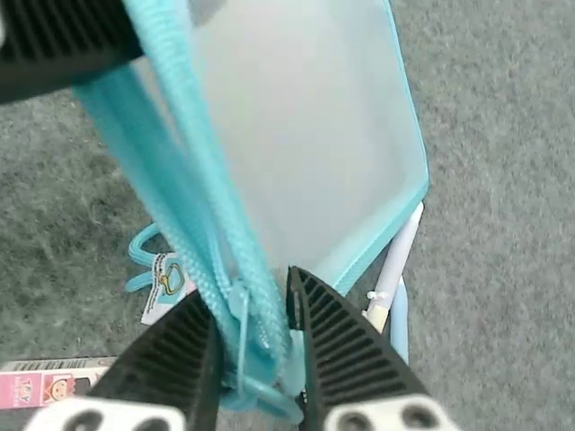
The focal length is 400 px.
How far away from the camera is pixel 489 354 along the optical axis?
28.2 centimetres

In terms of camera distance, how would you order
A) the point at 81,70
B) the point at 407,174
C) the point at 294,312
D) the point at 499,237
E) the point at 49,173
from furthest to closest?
the point at 499,237 > the point at 407,174 > the point at 49,173 > the point at 294,312 > the point at 81,70

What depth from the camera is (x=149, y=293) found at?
0.673 feet

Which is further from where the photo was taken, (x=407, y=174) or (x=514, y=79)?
(x=514, y=79)

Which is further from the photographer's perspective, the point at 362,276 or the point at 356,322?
the point at 362,276

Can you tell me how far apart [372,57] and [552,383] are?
0.885 ft

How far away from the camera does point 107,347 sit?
198mm

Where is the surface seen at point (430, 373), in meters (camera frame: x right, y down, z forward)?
(0.087, 0.102, 0.264)

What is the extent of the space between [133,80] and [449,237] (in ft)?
0.778

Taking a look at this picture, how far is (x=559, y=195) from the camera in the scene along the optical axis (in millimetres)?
316

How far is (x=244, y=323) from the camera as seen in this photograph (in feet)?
0.348

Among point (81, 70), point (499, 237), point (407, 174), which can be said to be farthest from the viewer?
point (499, 237)

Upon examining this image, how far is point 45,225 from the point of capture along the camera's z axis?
0.192 metres

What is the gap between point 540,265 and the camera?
304 mm

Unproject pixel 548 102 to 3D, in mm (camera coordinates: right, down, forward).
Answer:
(197, -88, 318)

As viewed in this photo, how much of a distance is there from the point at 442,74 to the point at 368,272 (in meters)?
0.149

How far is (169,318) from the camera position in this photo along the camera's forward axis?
101 mm

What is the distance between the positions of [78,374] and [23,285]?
49 mm

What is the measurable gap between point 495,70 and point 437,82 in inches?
2.20

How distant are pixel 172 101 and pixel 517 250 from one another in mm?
288

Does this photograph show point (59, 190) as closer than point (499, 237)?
Yes

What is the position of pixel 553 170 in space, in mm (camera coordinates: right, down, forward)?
(200, -35, 316)

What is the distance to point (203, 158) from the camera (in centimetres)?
9.3
